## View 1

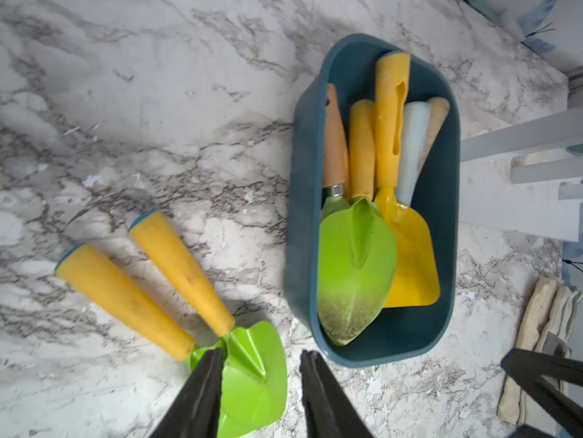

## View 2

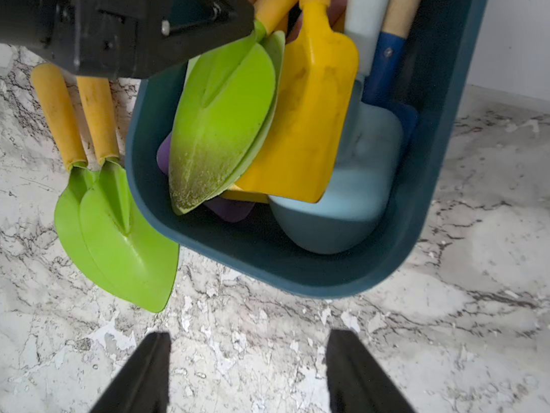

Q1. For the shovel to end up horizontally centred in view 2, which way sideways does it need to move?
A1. right

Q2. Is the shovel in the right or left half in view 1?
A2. right

